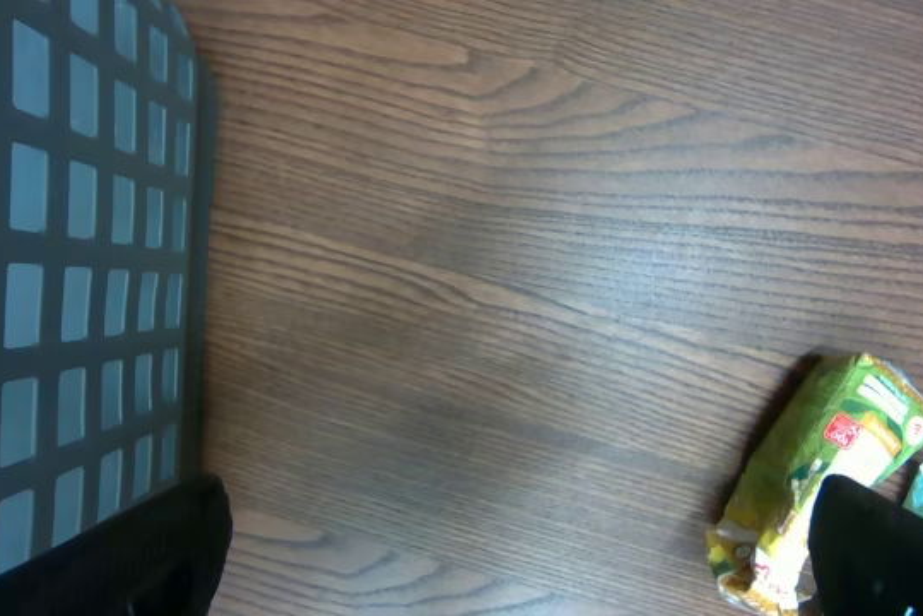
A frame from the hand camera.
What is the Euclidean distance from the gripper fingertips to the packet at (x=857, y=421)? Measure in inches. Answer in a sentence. That's about 9.4 inches.
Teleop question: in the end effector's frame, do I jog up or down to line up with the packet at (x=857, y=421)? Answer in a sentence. Move down.
